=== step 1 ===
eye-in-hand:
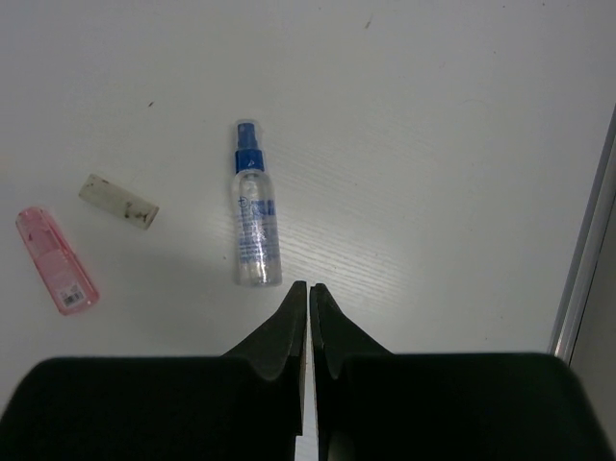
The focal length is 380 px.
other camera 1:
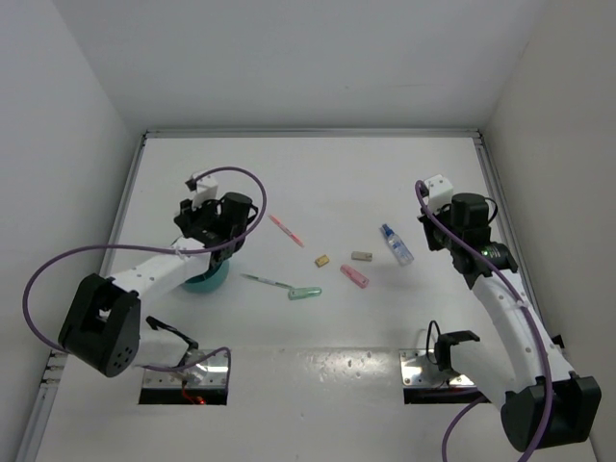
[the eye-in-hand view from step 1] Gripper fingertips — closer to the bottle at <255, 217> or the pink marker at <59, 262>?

the bottle

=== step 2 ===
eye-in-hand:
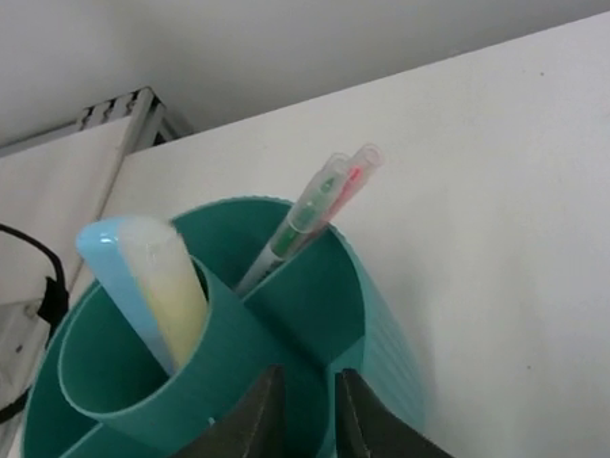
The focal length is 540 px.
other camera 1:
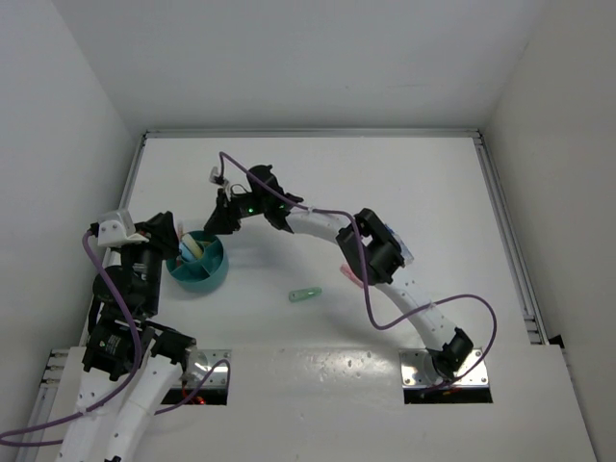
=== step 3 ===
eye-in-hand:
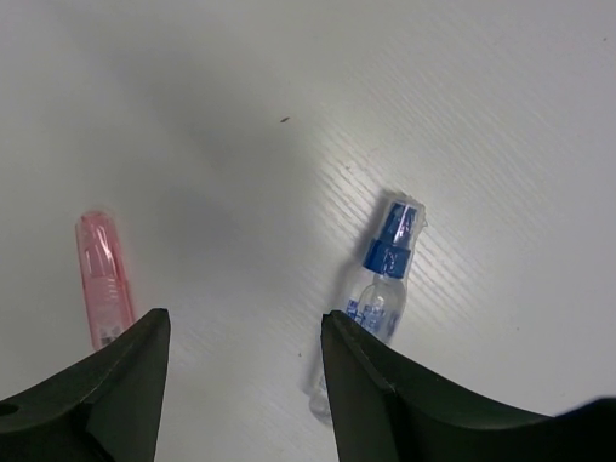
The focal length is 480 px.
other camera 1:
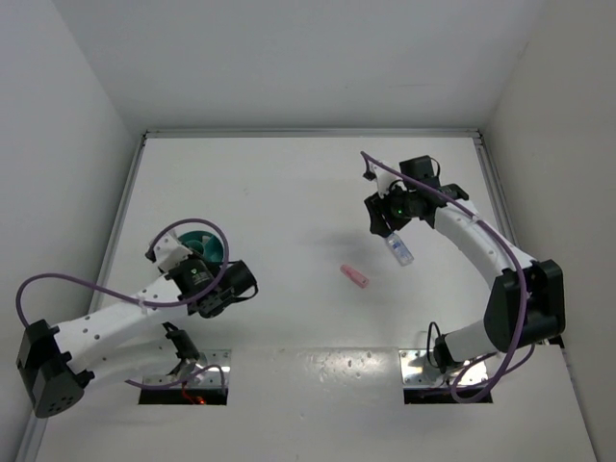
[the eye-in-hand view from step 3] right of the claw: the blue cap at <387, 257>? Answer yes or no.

yes

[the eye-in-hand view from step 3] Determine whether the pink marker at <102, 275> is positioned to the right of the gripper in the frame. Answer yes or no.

no

